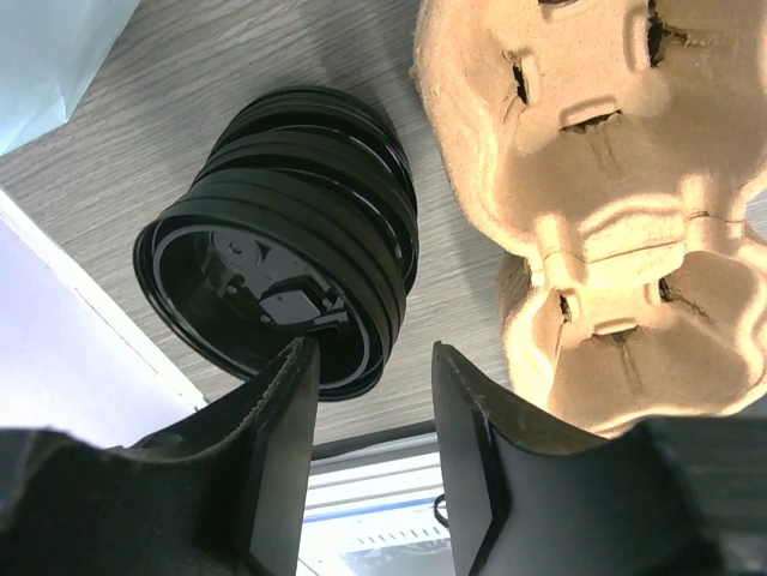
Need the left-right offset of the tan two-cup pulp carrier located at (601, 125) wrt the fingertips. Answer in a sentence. Laterally, the tan two-cup pulp carrier located at (601, 125) lies away from the gripper tips by 3.3 in to the right.
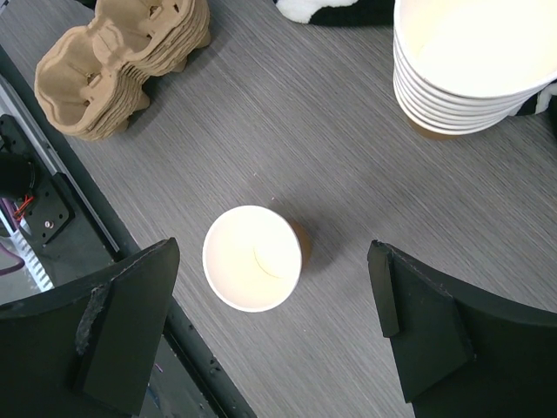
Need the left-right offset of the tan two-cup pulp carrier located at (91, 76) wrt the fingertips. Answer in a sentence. Laterally, the tan two-cup pulp carrier located at (91, 76) lies away from the gripper tips by 8.8 in to the left.
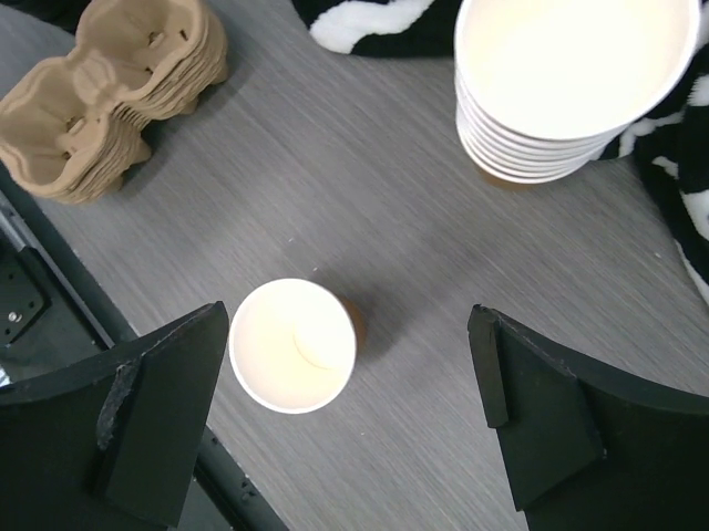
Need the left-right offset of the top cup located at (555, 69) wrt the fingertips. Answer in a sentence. Laterally, the top cup located at (555, 69) lies away from the gripper tips by 3.2 in to the right.
